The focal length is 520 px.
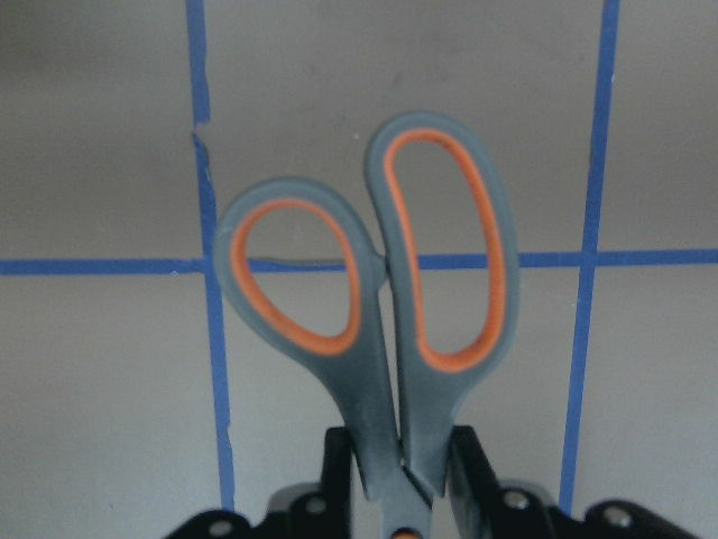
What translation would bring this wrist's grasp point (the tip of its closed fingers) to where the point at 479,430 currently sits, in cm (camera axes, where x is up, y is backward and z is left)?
(-5.3, -20.0, -7.0)

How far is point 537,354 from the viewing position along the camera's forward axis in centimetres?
35.0

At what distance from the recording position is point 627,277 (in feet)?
1.12

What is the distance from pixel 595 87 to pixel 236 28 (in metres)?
0.21

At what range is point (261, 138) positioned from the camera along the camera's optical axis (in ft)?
1.02

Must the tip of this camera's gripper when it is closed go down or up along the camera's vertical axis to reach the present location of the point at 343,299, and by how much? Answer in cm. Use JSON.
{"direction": "up", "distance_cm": 3.9}

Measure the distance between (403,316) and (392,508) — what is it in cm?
5.8

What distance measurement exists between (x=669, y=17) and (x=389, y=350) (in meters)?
0.26

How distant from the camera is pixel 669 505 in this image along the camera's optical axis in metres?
0.38

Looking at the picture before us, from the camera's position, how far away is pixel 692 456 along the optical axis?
37.4cm

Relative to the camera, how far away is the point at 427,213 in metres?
0.33

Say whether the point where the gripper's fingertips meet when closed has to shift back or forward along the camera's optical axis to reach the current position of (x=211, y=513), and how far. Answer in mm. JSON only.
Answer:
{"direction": "back", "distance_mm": 54}

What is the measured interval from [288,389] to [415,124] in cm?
18.7

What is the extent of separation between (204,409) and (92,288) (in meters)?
0.10

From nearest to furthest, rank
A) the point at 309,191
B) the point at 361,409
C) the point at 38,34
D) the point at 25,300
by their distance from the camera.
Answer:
1. the point at 361,409
2. the point at 309,191
3. the point at 38,34
4. the point at 25,300

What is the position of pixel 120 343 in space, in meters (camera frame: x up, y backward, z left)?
(-0.047, -0.333, 0.154)

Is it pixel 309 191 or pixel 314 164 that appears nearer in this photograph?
pixel 309 191

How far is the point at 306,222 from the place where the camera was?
0.32 m

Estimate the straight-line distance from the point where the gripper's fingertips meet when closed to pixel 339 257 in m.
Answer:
0.18

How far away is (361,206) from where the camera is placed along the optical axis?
0.32 m

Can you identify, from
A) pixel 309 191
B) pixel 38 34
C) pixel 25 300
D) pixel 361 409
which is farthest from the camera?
pixel 25 300

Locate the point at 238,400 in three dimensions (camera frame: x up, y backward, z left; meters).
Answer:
(-0.086, -0.346, 0.081)

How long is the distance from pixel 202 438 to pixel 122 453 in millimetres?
54

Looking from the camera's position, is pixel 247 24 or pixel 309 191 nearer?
pixel 309 191

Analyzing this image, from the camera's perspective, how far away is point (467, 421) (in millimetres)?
357

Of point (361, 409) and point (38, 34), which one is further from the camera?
point (38, 34)

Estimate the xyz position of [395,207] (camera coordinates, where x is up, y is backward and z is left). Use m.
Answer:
(0.019, -0.156, -0.010)
